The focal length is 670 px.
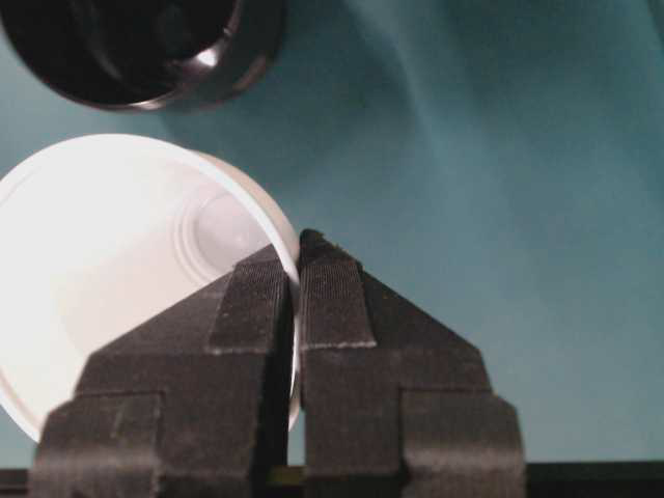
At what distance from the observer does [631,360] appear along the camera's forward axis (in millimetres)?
248

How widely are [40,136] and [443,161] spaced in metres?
0.16

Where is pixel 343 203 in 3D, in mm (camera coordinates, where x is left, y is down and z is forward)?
(-6, -21, 251)

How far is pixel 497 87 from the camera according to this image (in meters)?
0.23

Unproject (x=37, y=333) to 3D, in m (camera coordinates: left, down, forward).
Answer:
(0.071, 0.018, 0.165)

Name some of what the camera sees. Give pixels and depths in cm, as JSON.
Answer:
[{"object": "paper cup", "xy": [115, 270], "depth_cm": 17.3}]

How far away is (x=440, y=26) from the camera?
233 millimetres

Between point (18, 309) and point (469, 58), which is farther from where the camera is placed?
point (469, 58)

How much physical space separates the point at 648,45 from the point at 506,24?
0.05 m

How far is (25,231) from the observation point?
16.2 centimetres

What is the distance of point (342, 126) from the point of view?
0.804ft

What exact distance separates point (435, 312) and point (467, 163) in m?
0.06

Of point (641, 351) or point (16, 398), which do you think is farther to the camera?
point (641, 351)

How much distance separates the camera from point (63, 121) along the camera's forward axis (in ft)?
0.85

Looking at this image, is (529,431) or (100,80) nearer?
(100,80)

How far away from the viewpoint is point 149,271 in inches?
6.95

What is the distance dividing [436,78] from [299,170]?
0.194 feet

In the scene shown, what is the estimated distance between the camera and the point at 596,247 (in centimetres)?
24.1
